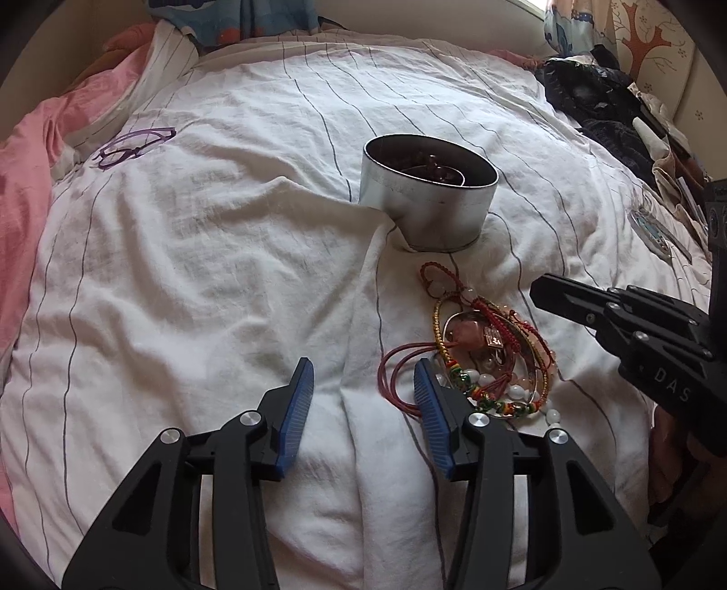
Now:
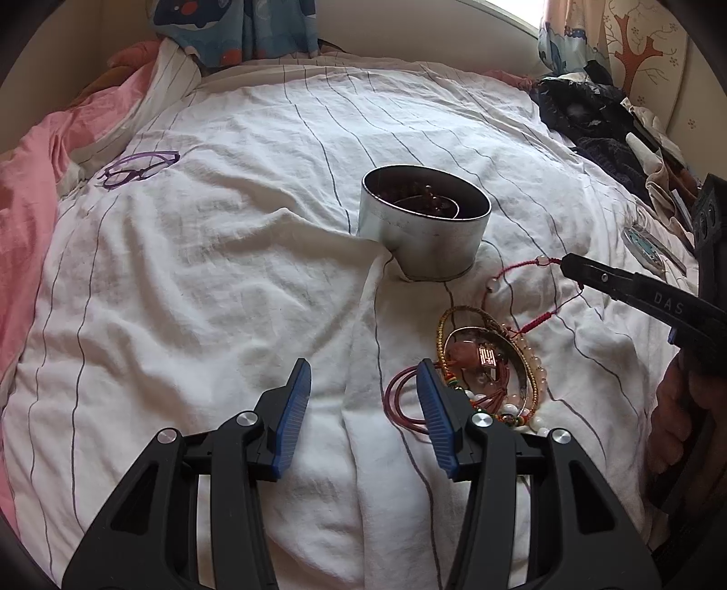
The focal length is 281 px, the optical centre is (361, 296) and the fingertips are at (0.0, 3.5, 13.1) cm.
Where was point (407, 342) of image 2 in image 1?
[410, 315]
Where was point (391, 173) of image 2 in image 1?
[394, 142]
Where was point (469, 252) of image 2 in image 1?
[475, 222]
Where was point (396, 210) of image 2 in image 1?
[399, 176]
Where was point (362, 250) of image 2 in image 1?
[363, 218]
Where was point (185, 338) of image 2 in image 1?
[177, 313]
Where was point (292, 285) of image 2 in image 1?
[289, 255]
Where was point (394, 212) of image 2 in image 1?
[397, 178]
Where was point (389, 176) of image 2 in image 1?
[391, 145]
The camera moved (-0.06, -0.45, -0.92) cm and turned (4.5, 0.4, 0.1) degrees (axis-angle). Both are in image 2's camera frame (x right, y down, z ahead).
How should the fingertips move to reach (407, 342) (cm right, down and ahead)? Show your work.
In image 1: (410, 315)
Lens distortion: small
With the camera's turn undone = (410, 315) rotated by (-4.5, -0.4, -0.1) degrees = (408, 337)
Parallax in y = 337 - 342 = -5 px, too small to triangulate
Depth ≈ 15.6 cm
Right of the camera = (x - centre x) · depth / focal length = (407 - 361) · 15.6 / 281 = 2.6 cm
Down from the camera = (y - centre y) · depth / focal length = (342 - 296) · 15.6 / 281 = 2.6 cm
Offset = (right, down, depth) - fingertips = (2.6, 2.6, 15.6) - (0.0, 3.5, 13.1) = (2.6, -0.9, 2.5) cm
Between the fingers? no
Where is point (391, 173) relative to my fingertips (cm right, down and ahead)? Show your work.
In image 1: (394, 142)
Lens distortion: too large to triangulate
Depth ≈ 21.9 cm
Right of the camera ≈ 2.5 cm
Down from the camera ≈ -10.3 cm
Offset = (right, down, depth) - fingertips = (2.5, -10.3, 21.9) - (0.0, 3.5, 13.1) = (2.5, -13.8, 8.8) cm
Between the fingers? no
